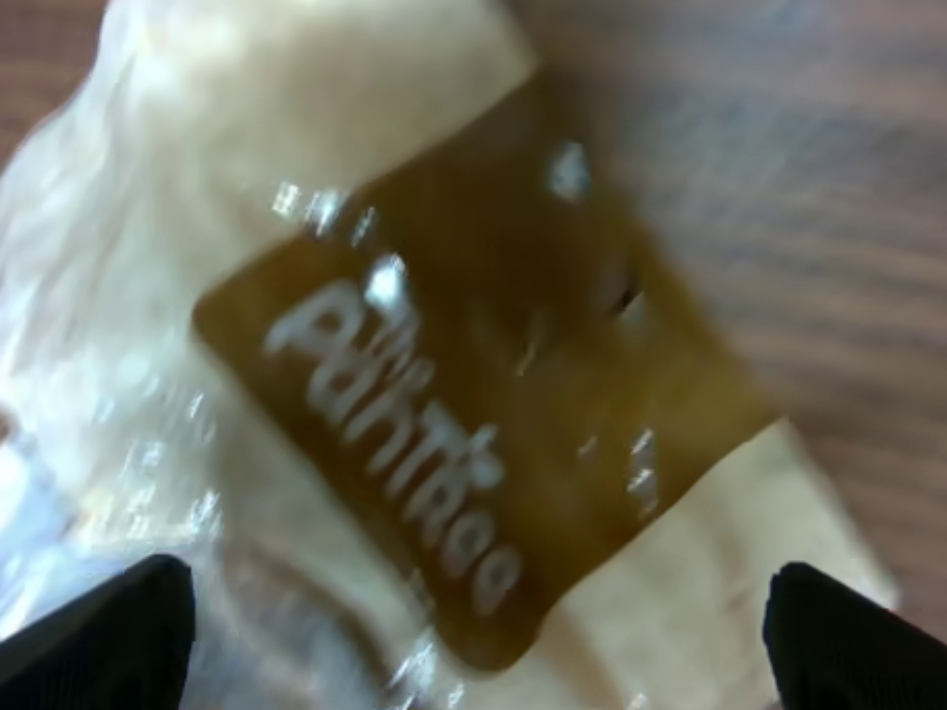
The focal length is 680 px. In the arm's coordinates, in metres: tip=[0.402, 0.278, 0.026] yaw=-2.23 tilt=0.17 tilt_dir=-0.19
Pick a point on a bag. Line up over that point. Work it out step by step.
Bag: pixel (451, 395)
Spot straight below the gripper: (494, 513)
Gap right in the picture: about -0.007 m
Gap up in the picture: about 0.021 m
Picture right, in the arm's axes = (cos(yaw), sin(yaw)) = (cos(-2.23), sin(-2.23)) = (-0.612, -0.790)
Picture up, in the arm's axes = (-sin(yaw), cos(yaw)) = (0.790, -0.612)
Move = gap right * picture right + gap up * picture up = -0.007 * (-0.612, -0.790) + 0.021 * (0.790, -0.612) = (0.021, -0.007) m
Target = tip + move = (0.402, 0.278) + (0.021, -0.007) = (0.423, 0.271) m
Length of the move = sqrt(0.021^2 + (-0.007)^2) = 0.022 m
Lined up before moving (within 0.02 m)? 0.022 >= 0.02, so no
